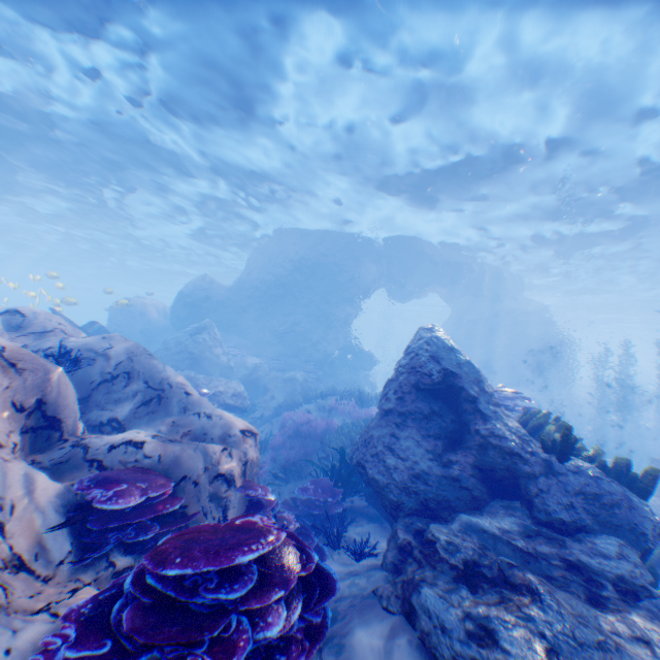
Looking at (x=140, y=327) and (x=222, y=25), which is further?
(x=140, y=327)

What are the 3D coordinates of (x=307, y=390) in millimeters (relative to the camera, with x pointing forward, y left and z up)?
(18641, 1252, -3408)

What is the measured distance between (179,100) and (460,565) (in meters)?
15.9

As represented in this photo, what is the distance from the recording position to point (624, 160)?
13.0 metres

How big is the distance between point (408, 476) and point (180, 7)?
12.9 m

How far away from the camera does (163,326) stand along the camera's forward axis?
23.8 meters

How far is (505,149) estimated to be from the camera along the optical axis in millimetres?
13062

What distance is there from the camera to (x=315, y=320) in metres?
23.6

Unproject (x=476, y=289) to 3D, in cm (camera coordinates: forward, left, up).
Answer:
(2634, -1173, 325)

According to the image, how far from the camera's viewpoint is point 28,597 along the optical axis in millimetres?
2559

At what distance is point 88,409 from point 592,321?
39.7 metres

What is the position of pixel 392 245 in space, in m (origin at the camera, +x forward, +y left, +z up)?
(23.55, -4.45, 6.00)

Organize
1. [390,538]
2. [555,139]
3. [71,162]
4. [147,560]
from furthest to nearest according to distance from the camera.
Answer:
[71,162] > [555,139] > [390,538] > [147,560]

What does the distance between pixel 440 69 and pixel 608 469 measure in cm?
1113

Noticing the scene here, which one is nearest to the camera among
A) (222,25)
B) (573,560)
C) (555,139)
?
(573,560)

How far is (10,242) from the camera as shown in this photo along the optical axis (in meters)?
37.2

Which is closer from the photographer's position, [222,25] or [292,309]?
[222,25]

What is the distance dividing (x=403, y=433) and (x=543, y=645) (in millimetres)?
3552

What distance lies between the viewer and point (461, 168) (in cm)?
1463

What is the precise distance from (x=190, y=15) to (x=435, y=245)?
18.9 metres

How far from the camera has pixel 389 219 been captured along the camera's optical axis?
808 inches

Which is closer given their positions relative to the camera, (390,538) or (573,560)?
(573,560)

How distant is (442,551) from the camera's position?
402 centimetres
